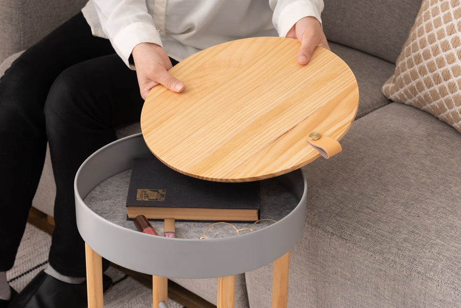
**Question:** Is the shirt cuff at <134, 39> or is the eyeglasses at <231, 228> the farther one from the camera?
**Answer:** The shirt cuff.

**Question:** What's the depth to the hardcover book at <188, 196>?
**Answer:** 1.20 m.

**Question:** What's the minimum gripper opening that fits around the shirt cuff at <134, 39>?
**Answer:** 0.09 m.

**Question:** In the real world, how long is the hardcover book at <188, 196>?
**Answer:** 0.22 m.

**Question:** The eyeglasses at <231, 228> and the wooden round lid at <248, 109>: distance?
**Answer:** 0.21 m.

